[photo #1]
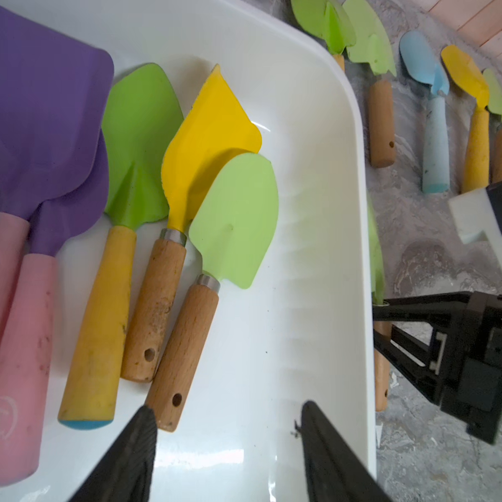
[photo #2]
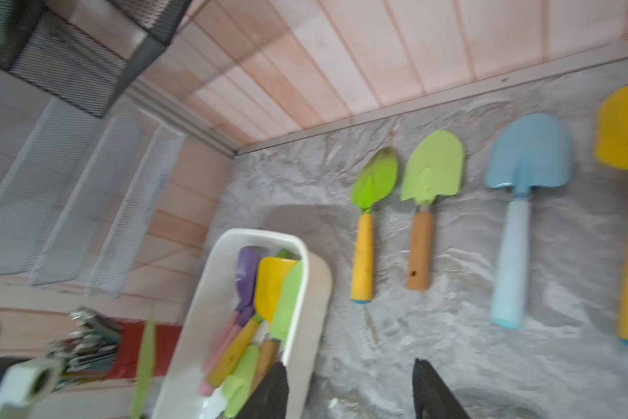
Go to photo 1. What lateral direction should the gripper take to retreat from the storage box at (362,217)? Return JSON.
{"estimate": "left"}
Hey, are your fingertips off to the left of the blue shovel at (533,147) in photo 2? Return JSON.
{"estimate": true}
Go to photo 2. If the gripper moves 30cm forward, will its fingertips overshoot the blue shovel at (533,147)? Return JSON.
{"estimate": true}
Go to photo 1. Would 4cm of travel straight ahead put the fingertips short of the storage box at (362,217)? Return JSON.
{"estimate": true}
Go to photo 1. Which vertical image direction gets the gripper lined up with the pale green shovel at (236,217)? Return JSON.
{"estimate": "up"}
